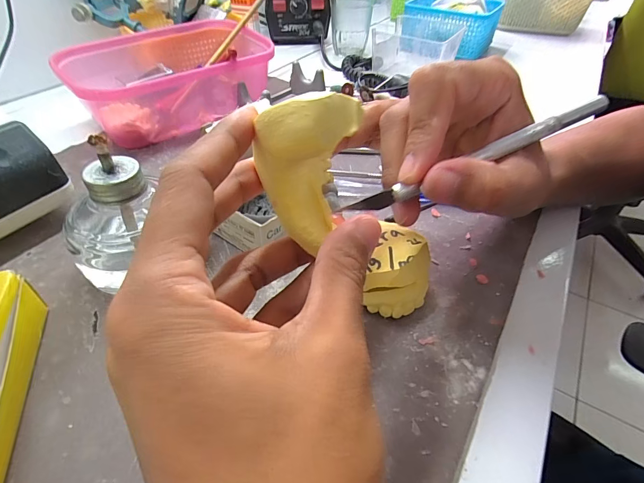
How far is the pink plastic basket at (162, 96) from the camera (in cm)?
36.9
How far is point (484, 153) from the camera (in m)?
0.159
